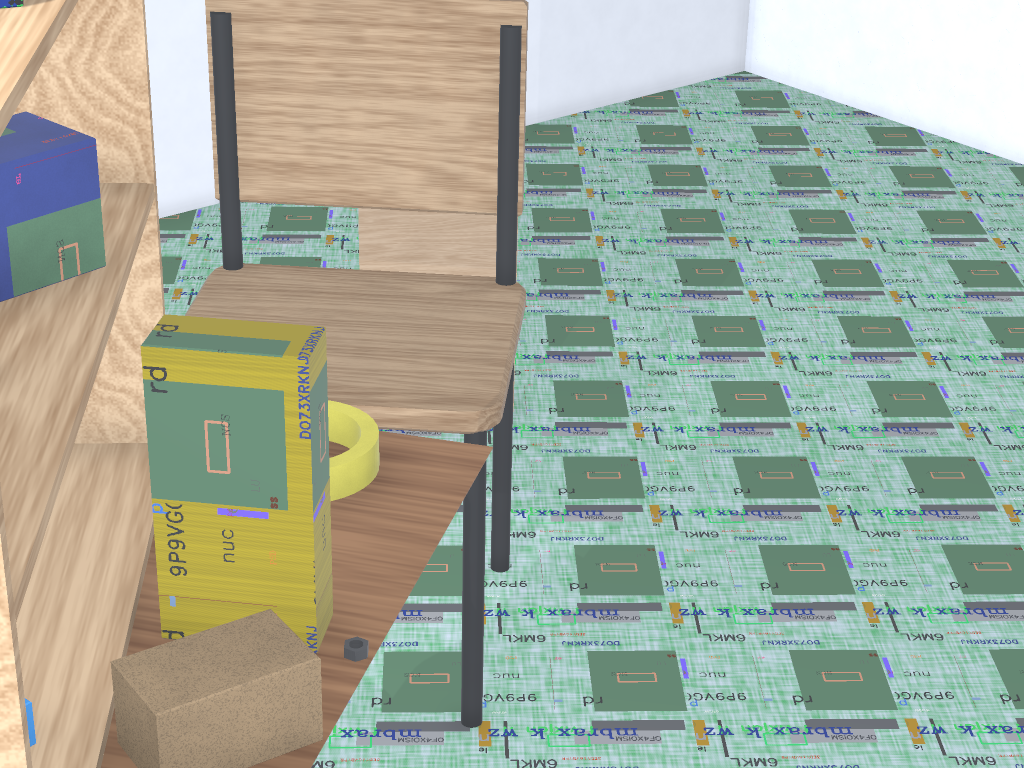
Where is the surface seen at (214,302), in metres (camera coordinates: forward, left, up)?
(2.549, 0.396, 0.108)

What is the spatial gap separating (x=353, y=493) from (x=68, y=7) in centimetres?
42.3

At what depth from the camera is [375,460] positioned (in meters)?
1.22

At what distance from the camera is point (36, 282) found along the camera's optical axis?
3.333 ft

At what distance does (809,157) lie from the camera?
4.48 m

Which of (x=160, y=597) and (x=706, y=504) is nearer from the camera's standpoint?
(x=160, y=597)

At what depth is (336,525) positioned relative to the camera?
117.3cm

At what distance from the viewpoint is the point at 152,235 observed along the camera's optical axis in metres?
1.18

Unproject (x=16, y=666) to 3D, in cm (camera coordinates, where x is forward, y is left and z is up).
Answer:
(75.1, 19.4, -11.1)

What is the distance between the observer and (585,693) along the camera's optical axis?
2557 mm

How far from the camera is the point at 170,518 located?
1024 mm

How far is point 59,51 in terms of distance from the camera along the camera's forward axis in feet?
3.69

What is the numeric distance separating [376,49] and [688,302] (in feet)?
4.43

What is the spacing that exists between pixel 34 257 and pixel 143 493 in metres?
0.22

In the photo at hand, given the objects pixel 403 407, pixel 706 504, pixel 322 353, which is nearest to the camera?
pixel 322 353

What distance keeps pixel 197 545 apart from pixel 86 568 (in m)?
0.11

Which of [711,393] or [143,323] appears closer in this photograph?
[143,323]
